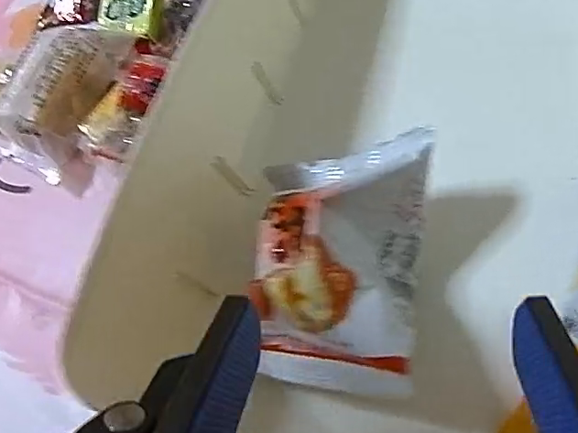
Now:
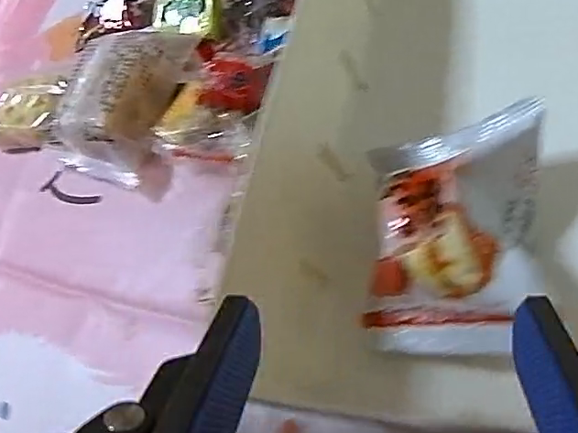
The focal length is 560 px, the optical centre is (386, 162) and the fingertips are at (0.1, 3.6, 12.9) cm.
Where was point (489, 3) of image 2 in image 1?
[421, 19]
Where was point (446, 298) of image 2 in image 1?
[304, 331]
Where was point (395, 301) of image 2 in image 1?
[264, 325]
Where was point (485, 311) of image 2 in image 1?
[339, 349]
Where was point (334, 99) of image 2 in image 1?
[242, 111]
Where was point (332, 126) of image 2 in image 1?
[236, 139]
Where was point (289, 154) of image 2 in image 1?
[176, 165]
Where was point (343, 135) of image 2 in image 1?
[247, 148]
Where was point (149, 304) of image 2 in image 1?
[59, 297]
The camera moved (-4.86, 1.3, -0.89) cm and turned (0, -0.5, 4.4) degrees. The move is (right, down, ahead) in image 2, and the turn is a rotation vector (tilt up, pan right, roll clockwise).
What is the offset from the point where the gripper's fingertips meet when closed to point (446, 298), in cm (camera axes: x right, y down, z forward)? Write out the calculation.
Match in image 1: (304, 331)
Lens distortion: small
With the camera's turn undone = (304, 331) rotated by (0, 0.5, -4.4) degrees = (322, 336)
Disparity in x = 322 - 446 = -124 px
Pixels from centre = 322 - 386 = -64 px
Depth = (focal length * move right - pixels from centre * move ahead) / disparity = (560 * (-4.86) - (-64) * (-0.89)) / (-124) = (-2721.6 - 56.96) / (-124) = -2778.56 / (-124) = 22.4 cm
Right of the camera ≈ 2.5 cm
Down from the camera ≈ 5.6 cm
From the fingertips = (right, down, depth) - fingertips = (2.5, 5.6, 22.4) - (0.1, 3.6, 12.9) = (2.4, 2.0, 9.5) cm
Between the fingers? no
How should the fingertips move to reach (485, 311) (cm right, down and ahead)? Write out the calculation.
Match in image 1: (339, 349)
Lens distortion: small
With the camera's turn undone = (339, 349) rotated by (0, 0.5, -4.4) degrees = (358, 352)
Disparity in x = 358 - 485 = -127 px
Pixels from centre = 358 - 386 = -28 px
Depth = (focal length * move right - pixels from centre * move ahead) / disparity = (560 * (-4.86) - (-28) * (-0.89)) / (-127) = (-2721.6 - 24.92) / (-127) = -2746.52 / (-127) = 21.6 cm
Right of the camera ≈ 4.0 cm
Down from the camera ≈ 6.0 cm
From the fingertips = (right, down, depth) - fingertips = (4.0, 6.0, 21.6) - (0.1, 3.6, 12.9) = (3.9, 2.4, 8.7) cm
Between the fingers? no
